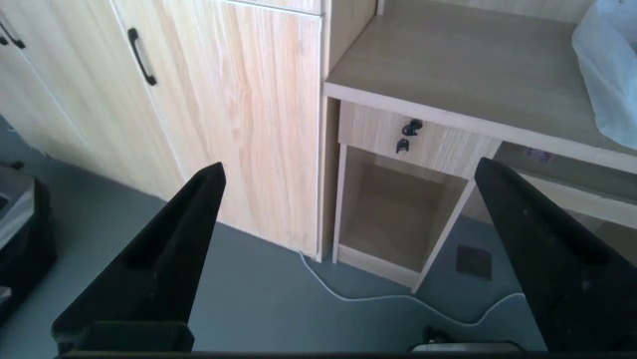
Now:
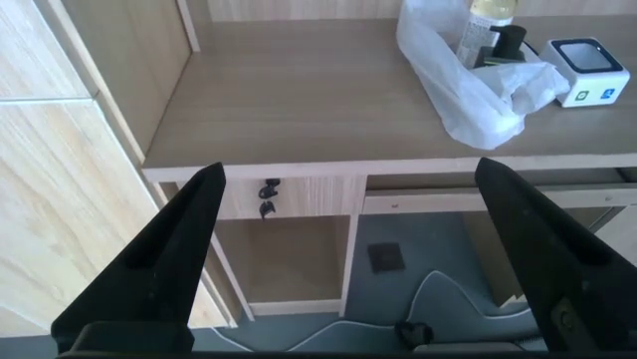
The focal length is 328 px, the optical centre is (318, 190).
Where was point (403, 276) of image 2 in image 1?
[485, 286]
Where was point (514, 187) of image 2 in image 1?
on the gripper
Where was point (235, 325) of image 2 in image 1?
[319, 260]
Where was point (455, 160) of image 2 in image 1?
[598, 150]
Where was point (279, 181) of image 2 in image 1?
[421, 125]
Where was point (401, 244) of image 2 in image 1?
[494, 258]
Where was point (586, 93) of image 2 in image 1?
out of view
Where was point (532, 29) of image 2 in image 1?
out of view
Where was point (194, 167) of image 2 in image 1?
[362, 90]
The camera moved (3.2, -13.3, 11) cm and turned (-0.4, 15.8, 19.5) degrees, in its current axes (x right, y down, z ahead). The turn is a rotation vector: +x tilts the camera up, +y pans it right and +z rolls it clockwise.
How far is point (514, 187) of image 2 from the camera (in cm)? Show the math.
Match in image 1: it moves with the camera, so can't triangulate
Depth: about 10.8 cm
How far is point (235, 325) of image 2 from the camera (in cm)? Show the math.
Match in image 1: (319, 260)
Lens distortion: small
Without the rotation = (319, 260) rotated by (0.4, -15.8, -19.5) degrees = (252, 271)
Shift in y = 271 - 325 = -54 px
Pixels from centre = 271 - 190 = 81 px
Depth = (focal length * move down - pixels from centre * move ahead) / shift = (328 * (-13.3) - 81 * 11) / (-54) = (-4362.4 - 891) / (-54) = -5253.4 / (-54) = 97.3 cm
